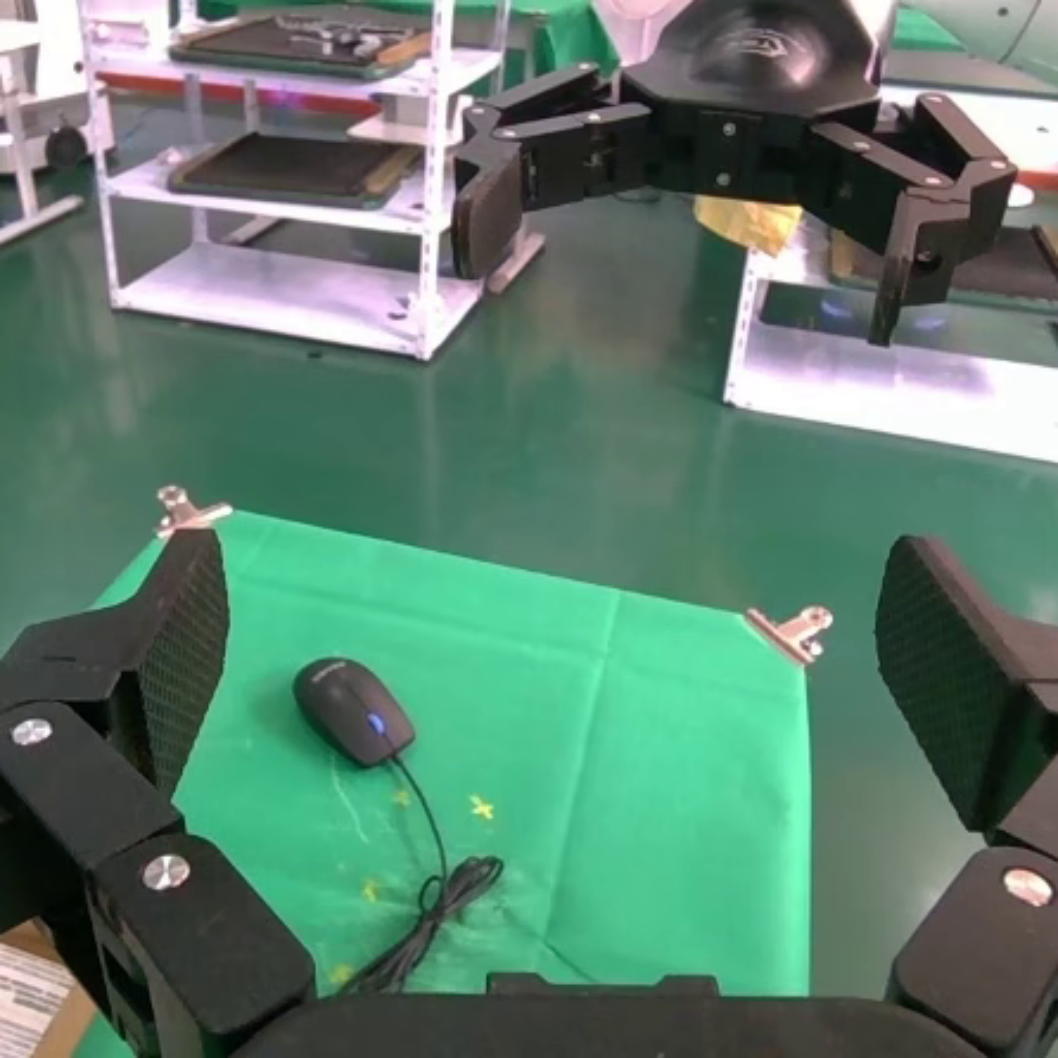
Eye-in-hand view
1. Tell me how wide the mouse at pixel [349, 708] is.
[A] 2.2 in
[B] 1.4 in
A
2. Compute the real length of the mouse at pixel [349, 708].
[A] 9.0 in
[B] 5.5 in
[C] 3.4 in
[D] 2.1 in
C
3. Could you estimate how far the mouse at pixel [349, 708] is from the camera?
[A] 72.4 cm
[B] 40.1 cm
A
